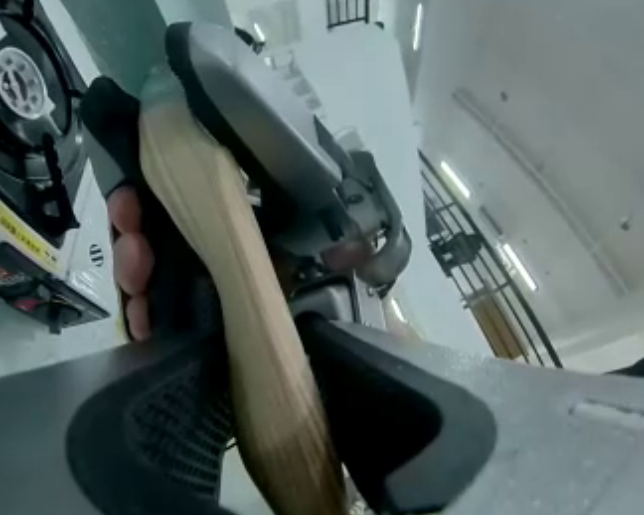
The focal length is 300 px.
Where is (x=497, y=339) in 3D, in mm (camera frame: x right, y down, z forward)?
(2066, 1034, 3494)

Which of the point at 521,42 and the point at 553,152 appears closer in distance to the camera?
the point at 521,42

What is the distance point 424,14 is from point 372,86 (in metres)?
2.664

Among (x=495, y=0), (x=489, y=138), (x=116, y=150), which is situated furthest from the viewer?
(x=489, y=138)

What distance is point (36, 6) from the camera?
0.464 ft

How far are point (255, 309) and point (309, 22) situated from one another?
4.735 m

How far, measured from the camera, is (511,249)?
5444mm

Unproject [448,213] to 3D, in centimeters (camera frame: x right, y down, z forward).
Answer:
(182.3, -56.6, 424.6)

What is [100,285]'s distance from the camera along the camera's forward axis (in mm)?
248

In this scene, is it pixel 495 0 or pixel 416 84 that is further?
pixel 416 84

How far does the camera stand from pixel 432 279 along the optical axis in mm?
3389

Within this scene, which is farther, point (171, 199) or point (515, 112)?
point (515, 112)

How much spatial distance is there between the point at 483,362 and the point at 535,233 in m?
5.909

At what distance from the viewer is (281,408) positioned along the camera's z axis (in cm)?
9.2

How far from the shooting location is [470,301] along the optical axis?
3.613 metres

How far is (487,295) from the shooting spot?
11.955ft

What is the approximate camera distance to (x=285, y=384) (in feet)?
0.306

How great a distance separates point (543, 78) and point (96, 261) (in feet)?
17.064

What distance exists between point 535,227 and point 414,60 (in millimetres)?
3705

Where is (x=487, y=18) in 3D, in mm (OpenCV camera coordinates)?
(2745, -3436, 3464)

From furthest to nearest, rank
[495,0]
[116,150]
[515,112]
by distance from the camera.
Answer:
[515,112], [495,0], [116,150]

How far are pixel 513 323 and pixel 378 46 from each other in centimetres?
395.3

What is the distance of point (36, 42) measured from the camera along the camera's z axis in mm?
160
